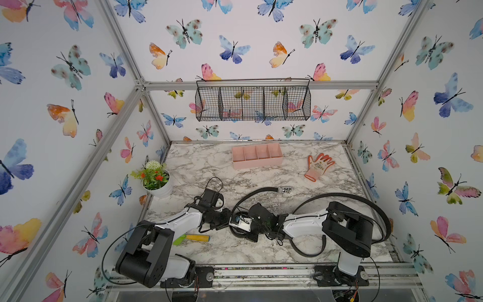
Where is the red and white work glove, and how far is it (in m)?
(316, 168), 1.089 m
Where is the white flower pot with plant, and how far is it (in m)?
(155, 176), 0.870 m
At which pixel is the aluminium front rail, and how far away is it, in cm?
(223, 273), 76.5 cm
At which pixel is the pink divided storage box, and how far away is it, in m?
(259, 155), 1.165 m
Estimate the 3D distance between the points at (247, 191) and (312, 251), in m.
0.408
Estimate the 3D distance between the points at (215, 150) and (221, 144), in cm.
6.7
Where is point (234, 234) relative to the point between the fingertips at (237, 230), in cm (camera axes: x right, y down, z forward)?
-1.0, 1.4, -1.1
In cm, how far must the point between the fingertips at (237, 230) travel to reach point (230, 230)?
3.8
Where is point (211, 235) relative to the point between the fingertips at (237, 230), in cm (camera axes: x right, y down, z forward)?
-11.8, 2.7, 1.0
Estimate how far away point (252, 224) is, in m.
0.766
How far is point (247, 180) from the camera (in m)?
1.052
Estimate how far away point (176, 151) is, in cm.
118.4
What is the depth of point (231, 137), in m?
1.262
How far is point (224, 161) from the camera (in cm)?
113.0
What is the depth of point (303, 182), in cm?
104.4
